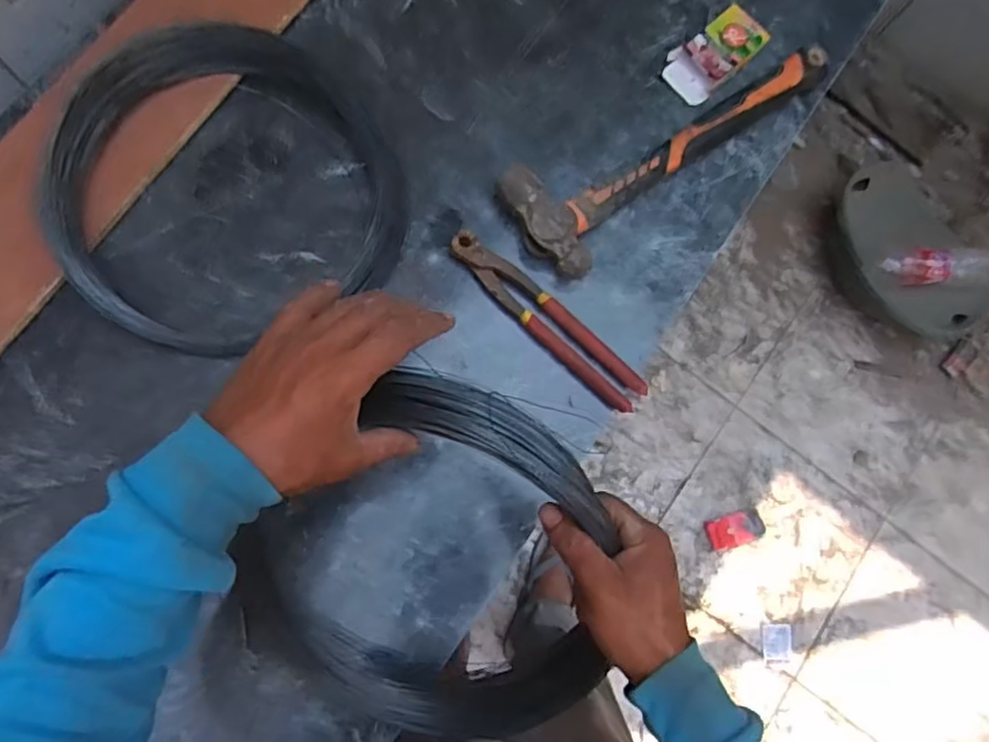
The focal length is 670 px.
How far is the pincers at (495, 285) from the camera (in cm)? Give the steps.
Edges: (451, 238), (631, 405)
Actual size across the view ≈ 22.3 cm
Size in the image = √((631 − 451)² + (405 − 238)²) = 246 px
Depth = focal length × actual size / size in the image = 670 × 22.3 / 246 = 60.7 cm
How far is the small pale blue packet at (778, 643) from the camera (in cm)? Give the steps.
Edges: (776, 623), (776, 663)
Actual size across the view ≈ 8.2 cm
Size in the image = 663 − 623 = 40 px
Depth = focal length × actual size / size in the image = 670 × 8.2 / 40 = 137.3 cm
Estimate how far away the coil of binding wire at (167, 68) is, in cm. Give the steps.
Edges: (37, 192), (409, 192)
Actual size across the view ≈ 32.2 cm
Size in the image = 409 − 37 = 372 px
Depth = focal length × actual size / size in the image = 670 × 32.2 / 372 = 58.0 cm
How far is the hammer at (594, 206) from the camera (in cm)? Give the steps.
Edges: (497, 200), (827, 64)
Actual size across the view ≈ 33.8 cm
Size in the image = √((827 − 497)² + (200 − 64)²) = 357 px
Depth = focal length × actual size / size in the image = 670 × 33.8 / 357 = 63.4 cm
